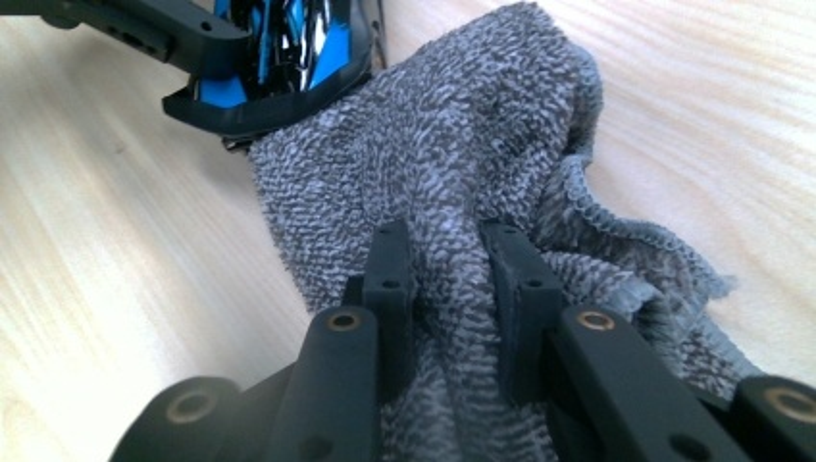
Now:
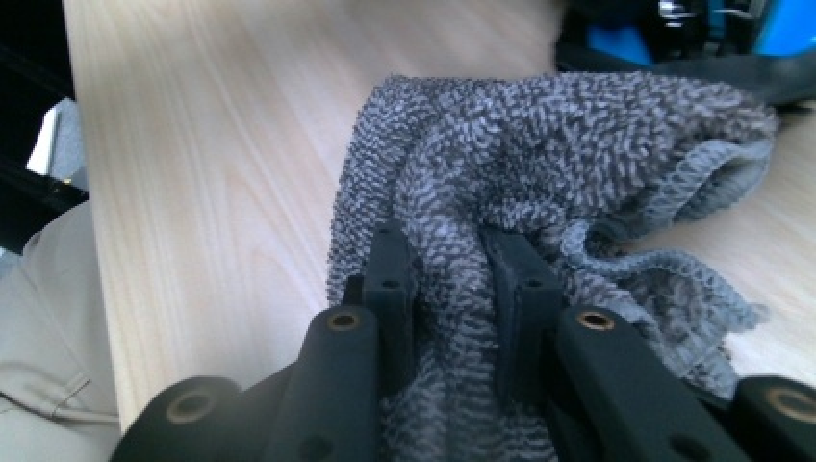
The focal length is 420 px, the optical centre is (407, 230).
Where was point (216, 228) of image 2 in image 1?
out of view
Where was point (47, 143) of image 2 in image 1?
out of view
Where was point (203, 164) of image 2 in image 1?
out of view
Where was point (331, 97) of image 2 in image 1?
[52, 157]
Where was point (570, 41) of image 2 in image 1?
moved
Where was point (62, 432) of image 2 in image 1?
out of view
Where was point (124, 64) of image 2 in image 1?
out of view
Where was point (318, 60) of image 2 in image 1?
[40, 125]
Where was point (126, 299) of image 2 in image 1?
out of view
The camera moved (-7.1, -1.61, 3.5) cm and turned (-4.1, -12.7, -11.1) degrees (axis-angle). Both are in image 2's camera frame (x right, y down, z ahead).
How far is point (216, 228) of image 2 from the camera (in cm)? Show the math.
Same point in image 1: out of view, so can't triangulate
Estimated depth: about 16.7 cm
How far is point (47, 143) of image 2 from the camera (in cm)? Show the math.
Same point in image 1: out of view, so can't triangulate
Estimated depth: about 146.9 cm
